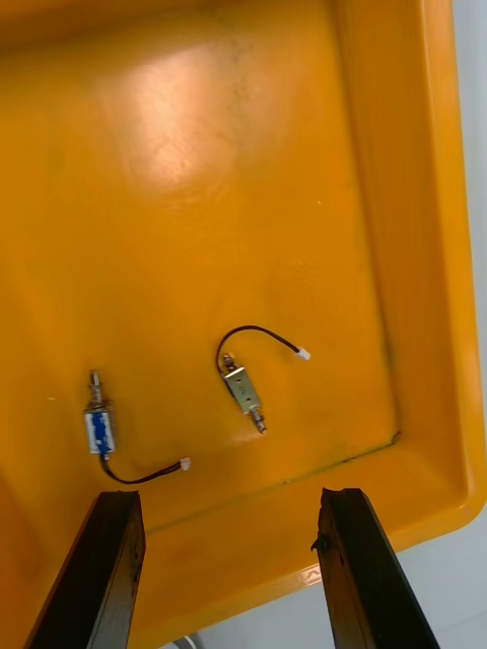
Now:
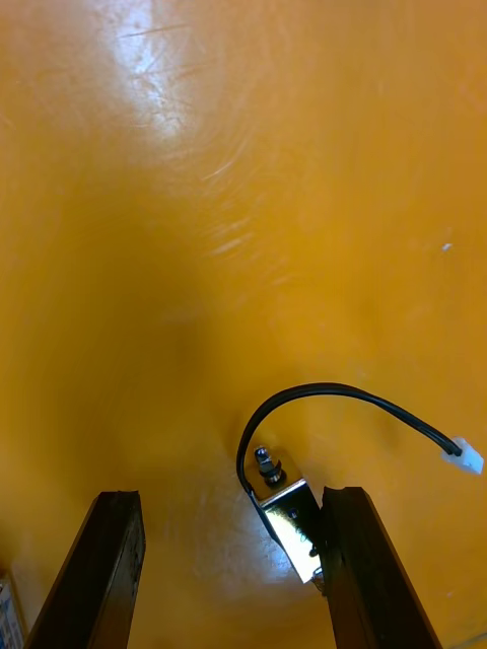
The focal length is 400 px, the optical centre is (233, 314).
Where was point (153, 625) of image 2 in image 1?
[170, 435]
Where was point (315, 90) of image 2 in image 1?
[238, 202]
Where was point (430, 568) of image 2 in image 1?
[306, 421]
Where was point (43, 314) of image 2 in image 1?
[131, 288]
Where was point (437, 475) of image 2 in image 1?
[305, 370]
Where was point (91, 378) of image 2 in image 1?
[148, 315]
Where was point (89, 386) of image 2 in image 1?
[147, 318]
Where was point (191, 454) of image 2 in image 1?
[188, 351]
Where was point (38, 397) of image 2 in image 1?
[127, 321]
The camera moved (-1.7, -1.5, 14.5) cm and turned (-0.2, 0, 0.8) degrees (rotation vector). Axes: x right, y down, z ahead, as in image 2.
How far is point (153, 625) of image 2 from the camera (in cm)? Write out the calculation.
In image 1: (170, 435)
Lens distortion: small
With the camera's turn undone = (170, 435) rotated by (0.2, 0, -0.8) degrees = (172, 434)
Disparity in y = 434 - 625 = -191 px
Pixels from centre = 434 - 314 = 120 px
Depth = (focal length * move down - pixels from centre * move ahead) / disparity = (400 * (-1.5) - 120 * 14.5) / (-191) = (-600 - 1740) / (-191) = -2340 / (-191) = 12.3 cm
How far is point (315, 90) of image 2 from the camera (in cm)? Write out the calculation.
In image 1: (238, 202)
Lens distortion: small
With the camera's turn undone = (238, 202) rotated by (0.2, 0, -0.8) degrees = (236, 200)
Disparity in y = 200 - 90 = 110 px
Pixels from centre = 200 - 314 = -114 px
Depth = (focal length * move down - pixels from centre * move ahead) / disparity = (400 * (-1.5) - (-114) * 14.5) / 110 = (-600 - (-1653)) / 110 = 1053 / 110 = 9.6 cm
